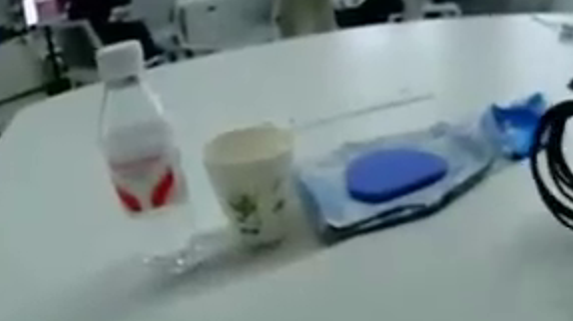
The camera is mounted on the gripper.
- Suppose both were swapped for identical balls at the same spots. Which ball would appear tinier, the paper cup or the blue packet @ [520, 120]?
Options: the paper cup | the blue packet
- the blue packet
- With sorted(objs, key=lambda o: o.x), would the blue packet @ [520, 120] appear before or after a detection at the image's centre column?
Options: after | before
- after
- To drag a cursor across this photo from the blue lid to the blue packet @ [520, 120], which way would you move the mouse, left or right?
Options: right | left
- right
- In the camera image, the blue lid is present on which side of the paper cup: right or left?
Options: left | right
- right
